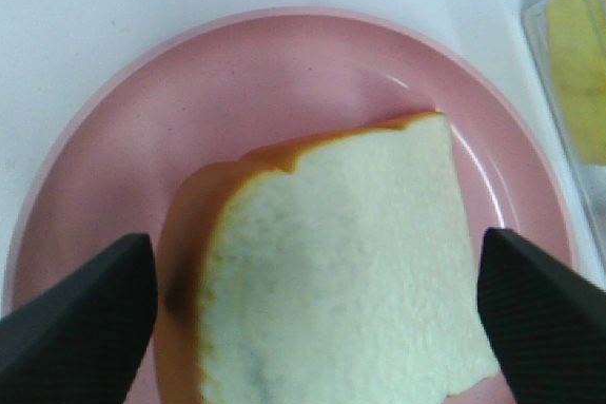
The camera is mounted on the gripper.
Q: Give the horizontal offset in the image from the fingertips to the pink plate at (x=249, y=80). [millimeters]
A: Left 25 millimeters
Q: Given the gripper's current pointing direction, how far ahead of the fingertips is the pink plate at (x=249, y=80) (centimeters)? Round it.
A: Roughly 10 centimeters
